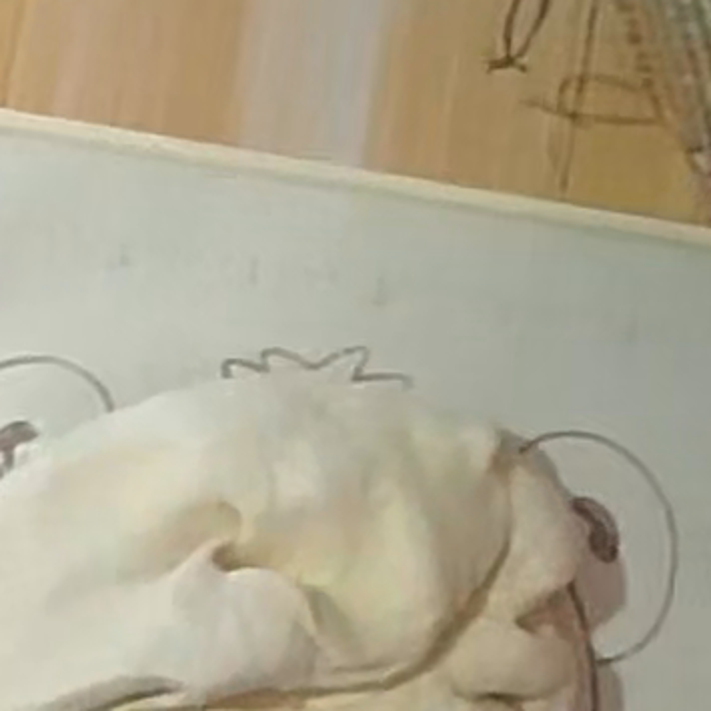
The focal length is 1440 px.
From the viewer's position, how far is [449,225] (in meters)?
0.538

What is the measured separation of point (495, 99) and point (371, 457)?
0.161m

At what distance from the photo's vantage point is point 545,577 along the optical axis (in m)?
0.497

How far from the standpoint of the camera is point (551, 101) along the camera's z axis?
54.9cm

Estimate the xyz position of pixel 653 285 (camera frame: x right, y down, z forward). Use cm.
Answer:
(11.2, -2.6, 54.4)

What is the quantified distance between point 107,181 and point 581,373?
0.627 feet

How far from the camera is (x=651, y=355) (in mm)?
546

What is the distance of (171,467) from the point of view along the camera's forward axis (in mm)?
464

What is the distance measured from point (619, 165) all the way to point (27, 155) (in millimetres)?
222

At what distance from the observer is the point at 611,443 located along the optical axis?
545 mm

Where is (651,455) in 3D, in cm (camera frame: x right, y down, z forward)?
(11.1, 3.8, 54.5)

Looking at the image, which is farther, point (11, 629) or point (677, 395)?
point (677, 395)

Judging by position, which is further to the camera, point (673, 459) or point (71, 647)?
point (673, 459)

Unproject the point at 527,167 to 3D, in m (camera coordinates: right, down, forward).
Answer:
(0.065, -0.072, 0.548)

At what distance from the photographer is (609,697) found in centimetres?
54.1

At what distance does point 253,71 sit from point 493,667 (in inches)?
9.19

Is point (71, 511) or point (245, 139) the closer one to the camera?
point (71, 511)

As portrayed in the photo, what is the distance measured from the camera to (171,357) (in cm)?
52.7

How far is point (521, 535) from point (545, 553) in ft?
0.038

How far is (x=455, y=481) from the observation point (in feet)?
1.578

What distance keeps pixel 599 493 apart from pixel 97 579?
7.78 inches
